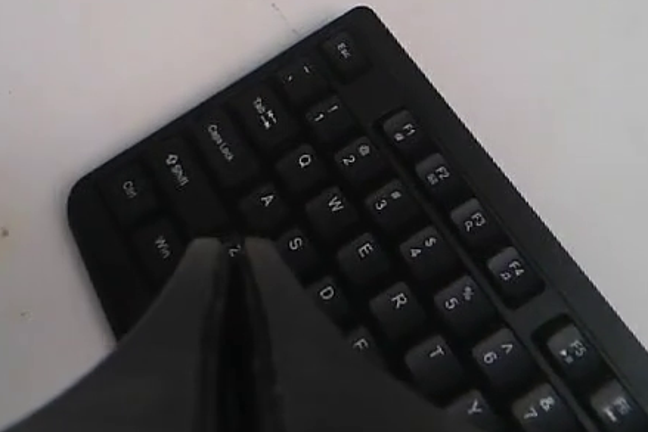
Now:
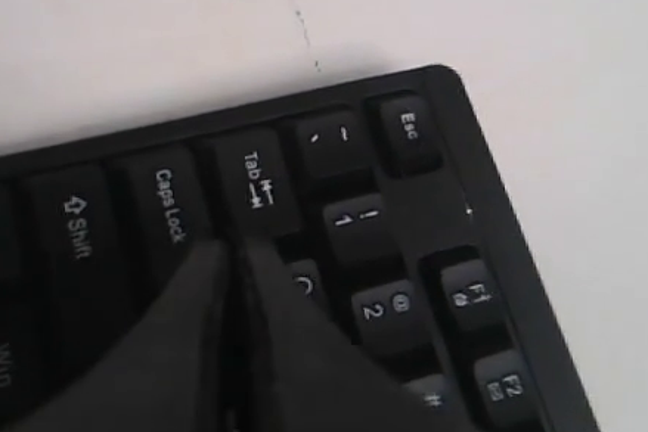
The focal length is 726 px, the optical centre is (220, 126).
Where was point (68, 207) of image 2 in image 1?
[169, 161]
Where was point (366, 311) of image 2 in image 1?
[345, 160]
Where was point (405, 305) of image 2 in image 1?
[367, 150]
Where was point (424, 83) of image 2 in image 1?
[350, 21]
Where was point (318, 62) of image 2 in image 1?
[294, 29]
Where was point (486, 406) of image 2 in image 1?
[428, 190]
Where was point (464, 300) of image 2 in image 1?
[401, 136]
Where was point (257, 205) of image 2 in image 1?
[268, 126]
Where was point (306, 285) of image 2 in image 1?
[307, 159]
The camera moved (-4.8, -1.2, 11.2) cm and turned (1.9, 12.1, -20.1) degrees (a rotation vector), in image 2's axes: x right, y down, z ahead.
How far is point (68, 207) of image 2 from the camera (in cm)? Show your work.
Match in image 1: (169, 161)
Lens distortion: small
Without the rotation = (169, 161) rotated by (-1.9, -12.1, 20.1) degrees = (-1, 139)
Parallax in x = -1 - 68 = -69 px
Pixels from centre = -1 - 220 = -221 px
Depth = (focal length * move right - pixels from centre * move ahead) / parallax = (726 * (-4.8) - (-221) * 11.2) / (-69) = (-3484.8 - (-2475.2)) / (-69) = -1009.6 / (-69) = 14.6 cm
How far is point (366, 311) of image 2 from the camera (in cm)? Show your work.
Match in image 1: (345, 160)
Lens distortion: small
Without the rotation = (345, 160) rotated by (-1.9, -12.1, 20.1) degrees = (170, 197)
Parallax in x = 170 - 366 = -196 px
Pixels from centre = 170 - 220 = -50 px
Depth = (focal length * move right - pixels from centre * move ahead) / parallax = (726 * (-4.8) - (-50) * 11.2) / (-196) = (-3484.8 - (-560)) / (-196) = -2924.8 / (-196) = 14.9 cm
